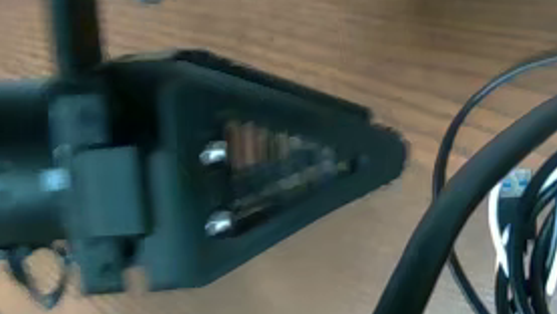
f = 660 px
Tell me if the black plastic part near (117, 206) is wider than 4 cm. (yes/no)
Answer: no
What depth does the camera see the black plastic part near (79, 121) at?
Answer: 17.5 cm
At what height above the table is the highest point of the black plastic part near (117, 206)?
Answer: 24.5 cm
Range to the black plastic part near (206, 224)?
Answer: 19.1 cm
